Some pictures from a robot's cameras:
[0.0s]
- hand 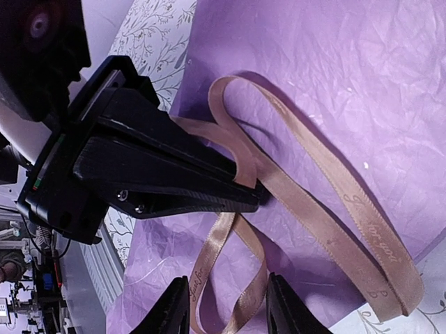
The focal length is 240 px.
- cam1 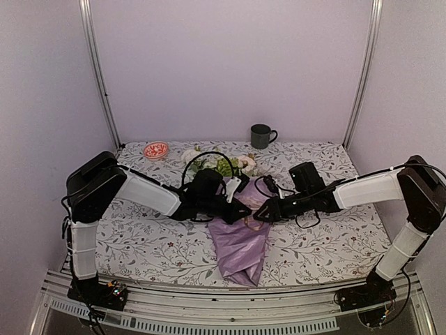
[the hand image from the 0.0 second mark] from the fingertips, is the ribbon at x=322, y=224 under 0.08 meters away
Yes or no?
yes
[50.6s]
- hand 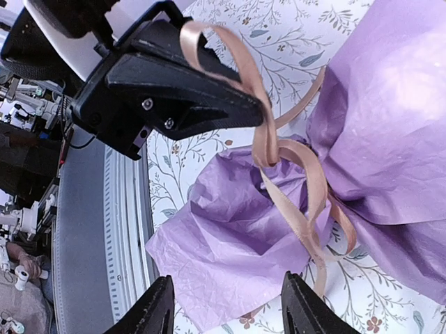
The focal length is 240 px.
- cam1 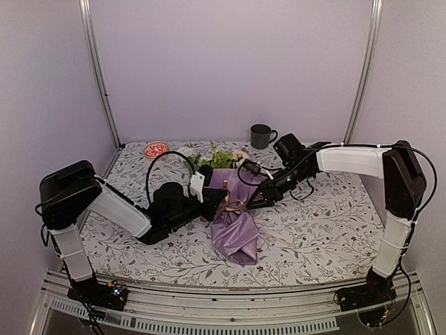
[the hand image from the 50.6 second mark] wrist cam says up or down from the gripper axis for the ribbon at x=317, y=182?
Up, in the camera frame.
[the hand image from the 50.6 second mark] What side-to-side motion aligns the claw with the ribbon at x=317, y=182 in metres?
0.056 meters to the right, roughly.
